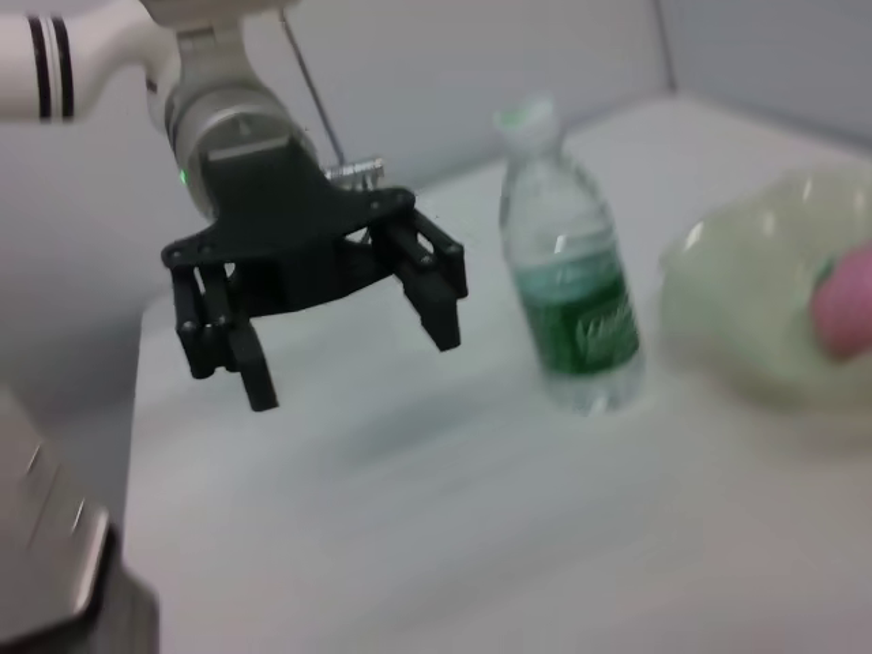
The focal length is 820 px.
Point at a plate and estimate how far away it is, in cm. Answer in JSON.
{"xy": [750, 320], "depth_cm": 48.9}
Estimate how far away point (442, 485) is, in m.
0.459
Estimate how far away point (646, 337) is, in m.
0.519
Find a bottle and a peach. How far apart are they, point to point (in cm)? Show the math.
Bottle: pixel (571, 286), depth ≈ 42.5 cm
Peach: pixel (848, 301), depth ≈ 41.4 cm
Difference in the image plane ≈ 13.5 cm
Depth difference = 42.5 - 41.4 = 1.1 cm
Total distance = sqrt(difference in the image plane^2 + depth difference^2) = sqrt(13.5^2 + 1.1^2) = 13.5 cm
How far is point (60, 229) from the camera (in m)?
0.800
